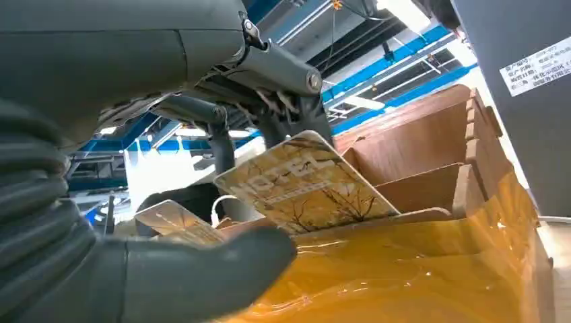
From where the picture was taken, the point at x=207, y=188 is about 32 inches away.
